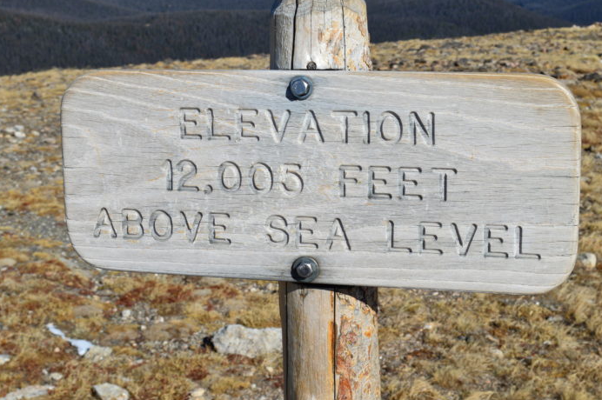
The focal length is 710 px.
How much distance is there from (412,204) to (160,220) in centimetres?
77

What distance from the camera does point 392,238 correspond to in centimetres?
208

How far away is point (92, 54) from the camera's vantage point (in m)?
51.2

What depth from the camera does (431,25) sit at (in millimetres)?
69668

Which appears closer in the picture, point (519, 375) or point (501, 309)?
point (519, 375)

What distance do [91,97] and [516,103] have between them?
4.13 ft

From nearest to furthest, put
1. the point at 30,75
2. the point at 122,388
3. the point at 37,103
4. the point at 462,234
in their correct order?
the point at 462,234 → the point at 122,388 → the point at 37,103 → the point at 30,75

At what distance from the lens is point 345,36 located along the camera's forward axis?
2210 millimetres

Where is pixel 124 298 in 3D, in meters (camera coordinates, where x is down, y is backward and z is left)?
(0.87, -6.36, 1.56)

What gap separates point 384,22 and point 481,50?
5393 cm

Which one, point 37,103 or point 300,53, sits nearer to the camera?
point 300,53

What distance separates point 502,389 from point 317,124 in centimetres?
349

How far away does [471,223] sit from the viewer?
2.03 meters

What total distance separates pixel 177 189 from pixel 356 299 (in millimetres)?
680

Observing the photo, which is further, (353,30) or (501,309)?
(501,309)

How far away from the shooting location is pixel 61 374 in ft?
16.4

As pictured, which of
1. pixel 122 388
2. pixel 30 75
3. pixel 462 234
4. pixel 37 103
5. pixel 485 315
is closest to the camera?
pixel 462 234

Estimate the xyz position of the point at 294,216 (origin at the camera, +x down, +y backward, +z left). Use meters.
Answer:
(0.05, -2.12, 0.02)

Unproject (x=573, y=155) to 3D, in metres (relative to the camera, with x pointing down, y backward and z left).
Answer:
(-0.12, -1.90, -0.75)

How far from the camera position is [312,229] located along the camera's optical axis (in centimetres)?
212

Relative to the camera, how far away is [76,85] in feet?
7.13

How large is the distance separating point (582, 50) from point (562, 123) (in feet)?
58.1

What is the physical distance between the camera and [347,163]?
2045 millimetres
